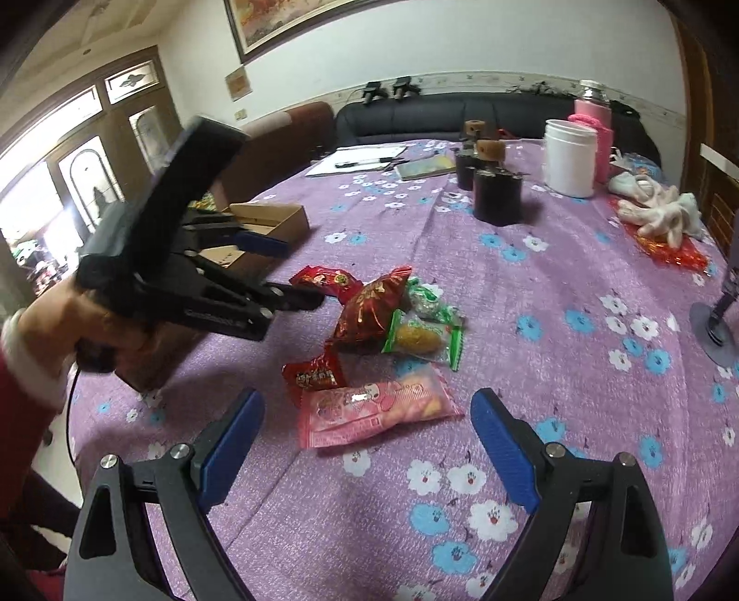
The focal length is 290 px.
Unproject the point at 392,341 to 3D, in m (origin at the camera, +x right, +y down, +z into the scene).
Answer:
(0.016, 0.019, 0.184)

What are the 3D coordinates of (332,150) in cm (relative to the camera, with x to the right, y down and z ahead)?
(-22.1, -100.2, 155.9)

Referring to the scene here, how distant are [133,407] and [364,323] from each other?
9.83 inches

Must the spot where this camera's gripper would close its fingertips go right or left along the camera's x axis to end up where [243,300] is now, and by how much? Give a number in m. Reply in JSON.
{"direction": "left", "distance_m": 0.071}

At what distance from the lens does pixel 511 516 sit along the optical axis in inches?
4.07

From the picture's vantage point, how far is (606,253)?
0.658 ft

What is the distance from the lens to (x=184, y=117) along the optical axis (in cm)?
222.2

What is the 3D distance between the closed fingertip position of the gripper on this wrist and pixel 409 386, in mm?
37

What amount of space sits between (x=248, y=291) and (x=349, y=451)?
0.11 meters

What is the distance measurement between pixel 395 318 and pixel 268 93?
8.130 feet

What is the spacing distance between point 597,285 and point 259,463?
30.4 cm

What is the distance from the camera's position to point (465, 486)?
0.12 m

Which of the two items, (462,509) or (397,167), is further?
(397,167)

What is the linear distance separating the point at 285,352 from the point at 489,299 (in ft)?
0.56

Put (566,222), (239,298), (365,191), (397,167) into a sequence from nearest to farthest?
(239,298), (566,222), (365,191), (397,167)

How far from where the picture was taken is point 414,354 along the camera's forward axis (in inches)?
7.32

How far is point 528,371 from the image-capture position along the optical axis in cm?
16.3

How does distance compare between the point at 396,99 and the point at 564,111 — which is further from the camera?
the point at 396,99

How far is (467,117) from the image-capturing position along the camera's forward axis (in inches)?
43.13

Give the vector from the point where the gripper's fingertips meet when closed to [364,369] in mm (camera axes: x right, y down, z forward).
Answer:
(-4, 3, 65)

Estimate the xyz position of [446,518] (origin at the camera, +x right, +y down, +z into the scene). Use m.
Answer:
(0.040, 0.106, 0.113)

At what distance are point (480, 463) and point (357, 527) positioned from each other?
0.07 metres

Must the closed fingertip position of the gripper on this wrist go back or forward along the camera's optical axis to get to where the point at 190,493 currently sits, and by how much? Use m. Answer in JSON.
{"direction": "back", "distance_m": 0.077}

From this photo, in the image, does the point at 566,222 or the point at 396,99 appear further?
the point at 396,99

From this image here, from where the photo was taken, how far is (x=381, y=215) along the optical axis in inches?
13.64

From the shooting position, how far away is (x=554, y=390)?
0.15 metres

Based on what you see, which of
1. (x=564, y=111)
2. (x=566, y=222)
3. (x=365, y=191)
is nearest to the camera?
(x=566, y=222)
